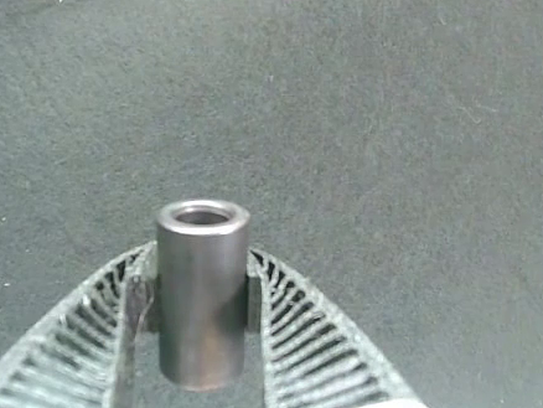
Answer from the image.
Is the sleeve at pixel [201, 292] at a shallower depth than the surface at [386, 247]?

Yes

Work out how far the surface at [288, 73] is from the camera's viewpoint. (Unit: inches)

The surface at [288, 73] sits about 9.8 in away.

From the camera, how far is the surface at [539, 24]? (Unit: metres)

0.342 m or so.

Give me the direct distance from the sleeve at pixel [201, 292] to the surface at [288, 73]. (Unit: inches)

I'd say 6.1 in.

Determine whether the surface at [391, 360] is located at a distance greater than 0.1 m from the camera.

Yes

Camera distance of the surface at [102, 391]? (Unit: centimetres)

About 8.7 cm.

